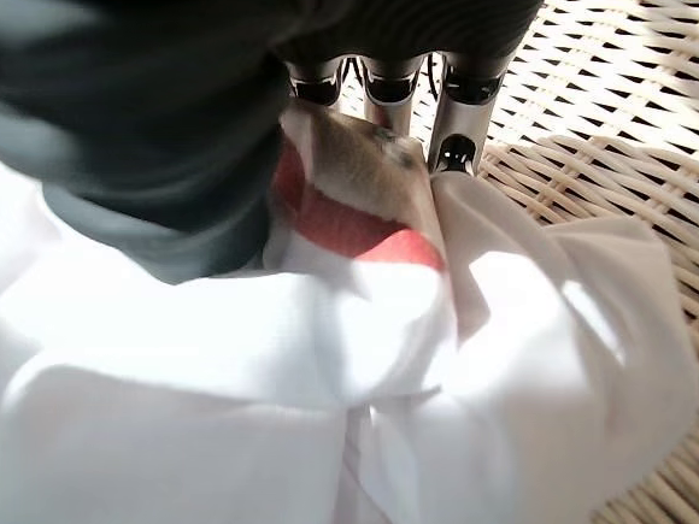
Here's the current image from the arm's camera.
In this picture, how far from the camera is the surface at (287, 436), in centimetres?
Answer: 8.5 centimetres
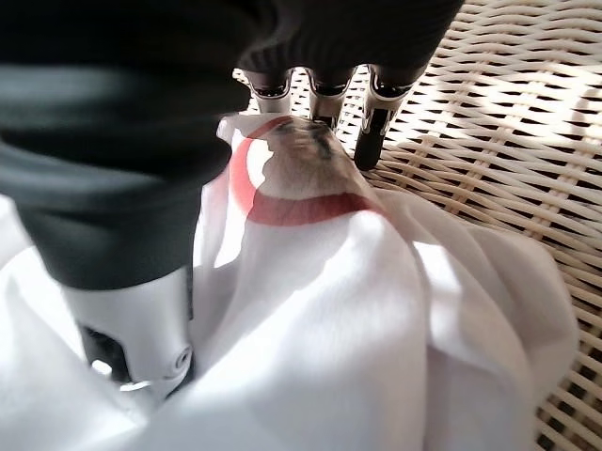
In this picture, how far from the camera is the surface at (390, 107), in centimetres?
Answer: 11.8 centimetres
